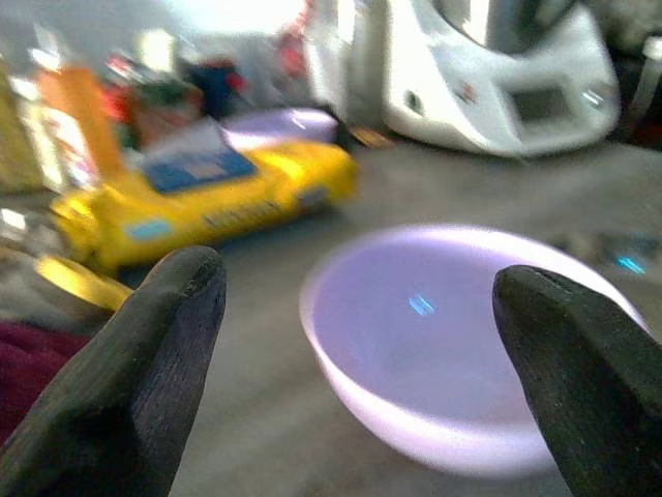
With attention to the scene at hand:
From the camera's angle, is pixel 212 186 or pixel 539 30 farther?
pixel 539 30

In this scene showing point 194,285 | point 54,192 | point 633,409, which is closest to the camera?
point 633,409

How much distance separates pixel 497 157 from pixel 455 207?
0.18 metres

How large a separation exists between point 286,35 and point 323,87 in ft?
0.29

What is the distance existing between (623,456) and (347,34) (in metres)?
0.67

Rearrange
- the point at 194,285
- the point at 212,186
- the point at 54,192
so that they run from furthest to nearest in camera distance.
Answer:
1. the point at 54,192
2. the point at 212,186
3. the point at 194,285

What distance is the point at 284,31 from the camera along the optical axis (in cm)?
60.1

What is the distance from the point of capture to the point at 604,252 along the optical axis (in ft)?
0.95

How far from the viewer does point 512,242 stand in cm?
22.9

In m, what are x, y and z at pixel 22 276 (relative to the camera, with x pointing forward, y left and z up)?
(0.280, 0.211, -0.021)

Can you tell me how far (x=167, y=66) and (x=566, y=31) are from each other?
0.55 m

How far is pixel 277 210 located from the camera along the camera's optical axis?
35.7 centimetres

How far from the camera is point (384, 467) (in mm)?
183

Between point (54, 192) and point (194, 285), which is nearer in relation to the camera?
point (194, 285)

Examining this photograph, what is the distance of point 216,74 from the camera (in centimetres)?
56.3

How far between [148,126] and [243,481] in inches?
16.49

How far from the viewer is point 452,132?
20.39 inches

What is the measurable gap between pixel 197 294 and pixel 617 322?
7.4 centimetres

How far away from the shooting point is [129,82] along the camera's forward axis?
1.520ft

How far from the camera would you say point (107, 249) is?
0.29 m

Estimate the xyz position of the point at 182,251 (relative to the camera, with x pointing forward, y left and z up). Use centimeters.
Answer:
(9.4, 3.4, -0.1)

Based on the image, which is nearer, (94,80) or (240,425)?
(240,425)

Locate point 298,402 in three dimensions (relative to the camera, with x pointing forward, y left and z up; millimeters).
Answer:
(216, 18, -81)
